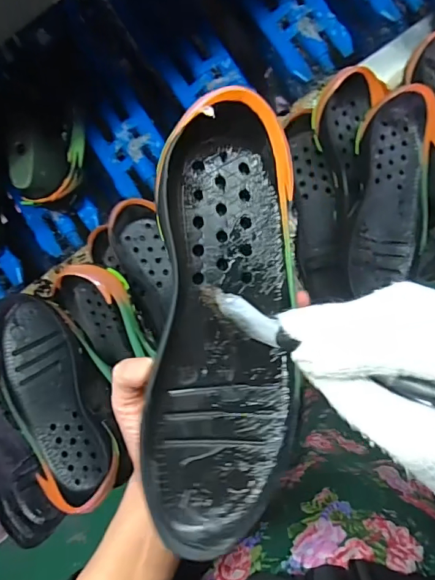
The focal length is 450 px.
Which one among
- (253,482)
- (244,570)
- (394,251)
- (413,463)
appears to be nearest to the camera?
(413,463)

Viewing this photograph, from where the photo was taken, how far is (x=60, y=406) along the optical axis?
0.51 m

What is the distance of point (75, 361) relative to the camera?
0.51m

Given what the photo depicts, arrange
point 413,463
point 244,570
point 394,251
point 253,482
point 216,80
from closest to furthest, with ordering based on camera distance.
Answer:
point 413,463 < point 253,482 < point 244,570 < point 394,251 < point 216,80

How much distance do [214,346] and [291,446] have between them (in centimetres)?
7.6

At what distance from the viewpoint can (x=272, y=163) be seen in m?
0.28

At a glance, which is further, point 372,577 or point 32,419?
point 32,419

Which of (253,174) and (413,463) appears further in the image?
(253,174)

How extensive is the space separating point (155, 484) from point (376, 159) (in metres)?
0.41

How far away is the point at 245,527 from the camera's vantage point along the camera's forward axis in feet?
0.82

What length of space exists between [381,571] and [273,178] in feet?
0.93

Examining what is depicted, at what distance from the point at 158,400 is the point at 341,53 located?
57.3 centimetres

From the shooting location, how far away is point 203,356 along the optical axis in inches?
10.94

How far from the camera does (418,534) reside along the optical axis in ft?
1.11

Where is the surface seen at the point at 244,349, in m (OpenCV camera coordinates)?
(0.017, 0.038, 0.281)

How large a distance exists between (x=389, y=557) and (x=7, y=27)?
60.8 cm

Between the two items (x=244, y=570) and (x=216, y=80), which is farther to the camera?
(x=216, y=80)

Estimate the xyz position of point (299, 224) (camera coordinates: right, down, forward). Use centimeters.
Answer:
(10.2, -8.0, 56.4)

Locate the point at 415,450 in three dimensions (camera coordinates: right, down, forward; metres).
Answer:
(0.088, 0.072, 0.195)

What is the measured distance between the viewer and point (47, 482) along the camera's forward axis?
476mm

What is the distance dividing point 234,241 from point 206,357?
0.07 meters

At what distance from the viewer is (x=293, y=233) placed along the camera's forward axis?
1.863 feet

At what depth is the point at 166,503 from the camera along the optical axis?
25.9 centimetres
